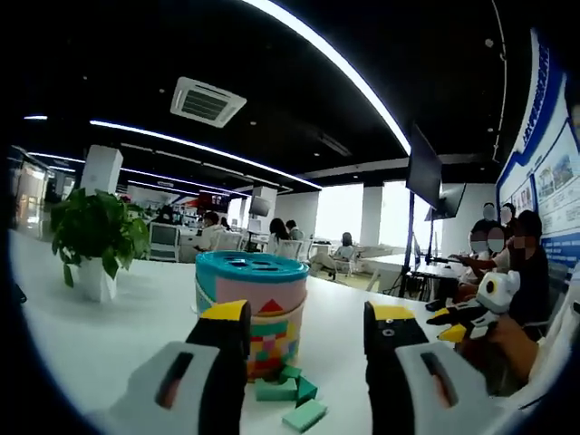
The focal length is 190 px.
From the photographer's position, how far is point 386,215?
4739 millimetres

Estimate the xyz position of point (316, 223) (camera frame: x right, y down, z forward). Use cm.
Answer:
(41.6, 9.4, 575.9)

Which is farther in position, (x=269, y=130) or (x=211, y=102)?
(x=269, y=130)

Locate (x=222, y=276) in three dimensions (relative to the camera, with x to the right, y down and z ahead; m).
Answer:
(-0.105, 0.074, 0.226)

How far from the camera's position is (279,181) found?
5.94 m

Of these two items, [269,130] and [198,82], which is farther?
[269,130]

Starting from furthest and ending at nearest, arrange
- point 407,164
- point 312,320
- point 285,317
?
point 407,164 → point 312,320 → point 285,317

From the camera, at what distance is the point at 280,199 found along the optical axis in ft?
20.98

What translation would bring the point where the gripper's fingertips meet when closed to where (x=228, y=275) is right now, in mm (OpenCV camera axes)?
(-92, 20, 100)

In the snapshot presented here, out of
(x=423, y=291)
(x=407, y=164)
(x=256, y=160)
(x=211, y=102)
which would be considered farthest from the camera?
(x=256, y=160)

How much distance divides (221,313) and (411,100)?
2.81 meters

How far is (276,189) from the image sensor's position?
613.8 centimetres

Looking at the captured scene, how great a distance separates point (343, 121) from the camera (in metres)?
2.77

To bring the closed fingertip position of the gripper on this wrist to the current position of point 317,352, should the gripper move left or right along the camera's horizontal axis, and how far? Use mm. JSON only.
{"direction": "right", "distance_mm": 34}

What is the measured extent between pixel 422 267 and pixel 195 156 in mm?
5396

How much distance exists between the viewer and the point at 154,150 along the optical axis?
3.69 m

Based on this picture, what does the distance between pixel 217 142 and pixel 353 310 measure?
4.16 metres

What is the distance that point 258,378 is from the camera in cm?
22.0

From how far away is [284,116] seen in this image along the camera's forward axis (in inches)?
107.95

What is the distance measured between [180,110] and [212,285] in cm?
285.7

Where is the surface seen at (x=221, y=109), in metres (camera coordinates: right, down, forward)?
(-1.091, -1.487, 2.071)

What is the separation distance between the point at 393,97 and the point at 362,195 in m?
3.47

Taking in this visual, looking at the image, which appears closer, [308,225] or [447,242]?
[447,242]

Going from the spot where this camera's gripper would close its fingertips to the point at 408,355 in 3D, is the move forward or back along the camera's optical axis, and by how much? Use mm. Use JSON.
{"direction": "back", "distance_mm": 74}

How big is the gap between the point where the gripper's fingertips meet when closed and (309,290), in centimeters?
74.3

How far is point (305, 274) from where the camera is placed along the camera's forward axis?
286 mm

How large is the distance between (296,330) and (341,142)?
3745mm
